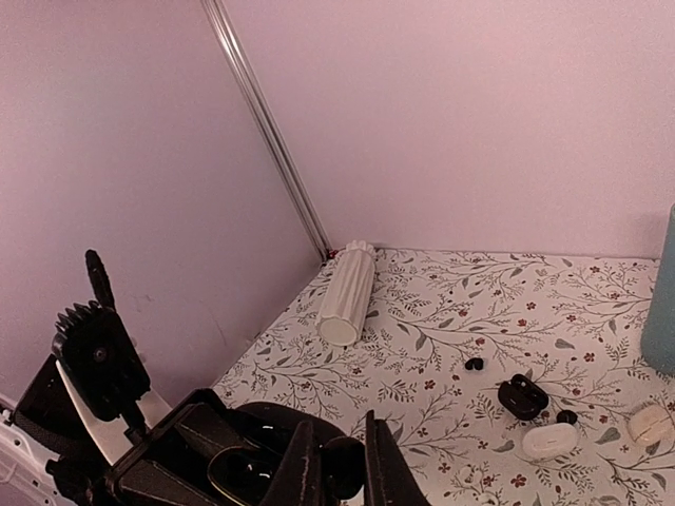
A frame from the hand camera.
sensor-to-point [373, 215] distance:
81.4 cm
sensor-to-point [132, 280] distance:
59.5 cm
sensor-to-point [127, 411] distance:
14.4 cm
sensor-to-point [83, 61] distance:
48.0 cm
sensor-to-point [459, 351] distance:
51.5 cm
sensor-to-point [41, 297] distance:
45.9 cm
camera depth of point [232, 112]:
75.0 cm
